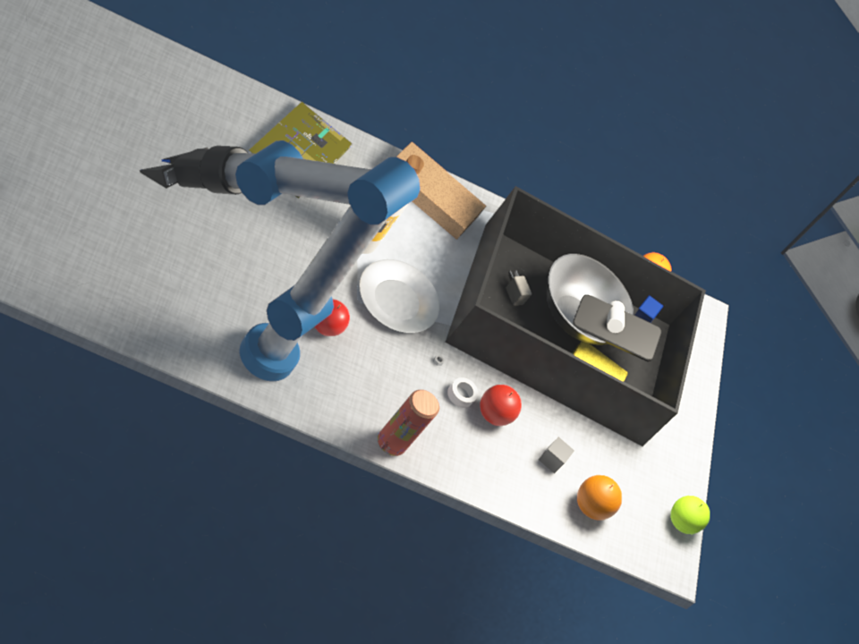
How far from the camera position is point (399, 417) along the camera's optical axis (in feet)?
9.845

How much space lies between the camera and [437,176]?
3.402 meters

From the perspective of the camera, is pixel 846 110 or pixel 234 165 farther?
pixel 846 110

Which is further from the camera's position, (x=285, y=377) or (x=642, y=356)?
(x=642, y=356)

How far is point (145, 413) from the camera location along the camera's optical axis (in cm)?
397.2

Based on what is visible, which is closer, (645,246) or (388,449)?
(388,449)

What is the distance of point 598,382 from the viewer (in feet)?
10.560

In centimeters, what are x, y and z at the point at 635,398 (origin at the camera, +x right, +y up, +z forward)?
(35.3, -13.1, 322.4)

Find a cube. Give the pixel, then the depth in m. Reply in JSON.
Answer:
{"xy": [556, 454], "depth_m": 3.168}

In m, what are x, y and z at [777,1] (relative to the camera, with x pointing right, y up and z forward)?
(1.061, 0.979, 5.749)

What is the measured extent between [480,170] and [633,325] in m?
1.547

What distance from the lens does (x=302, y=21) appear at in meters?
4.813

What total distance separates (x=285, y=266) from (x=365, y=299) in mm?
146

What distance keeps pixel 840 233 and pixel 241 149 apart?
9.113 feet

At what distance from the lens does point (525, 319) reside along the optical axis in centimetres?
335.2

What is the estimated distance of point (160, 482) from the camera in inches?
153.46

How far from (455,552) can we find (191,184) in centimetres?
147.0

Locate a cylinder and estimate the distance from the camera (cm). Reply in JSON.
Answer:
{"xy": [616, 317], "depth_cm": 328.6}

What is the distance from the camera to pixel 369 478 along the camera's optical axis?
4.131 metres
